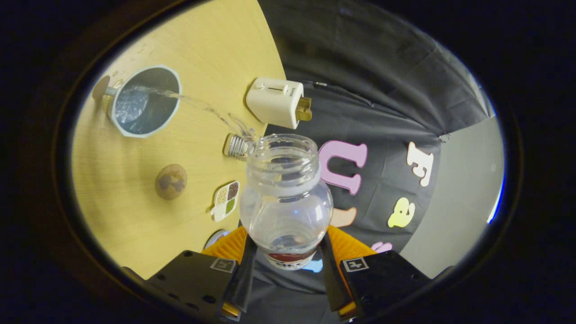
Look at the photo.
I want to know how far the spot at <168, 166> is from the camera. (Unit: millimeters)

About 213 millimeters from the camera.

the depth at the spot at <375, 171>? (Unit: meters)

Depth: 0.842 meters.

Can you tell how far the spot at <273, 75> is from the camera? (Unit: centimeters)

Somewhere near 53.9 centimeters.

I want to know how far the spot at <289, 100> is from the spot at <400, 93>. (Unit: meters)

About 0.887 meters.

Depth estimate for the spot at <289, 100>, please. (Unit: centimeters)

The depth is 38.5 centimeters.

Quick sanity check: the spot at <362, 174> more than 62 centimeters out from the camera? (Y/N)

Y.

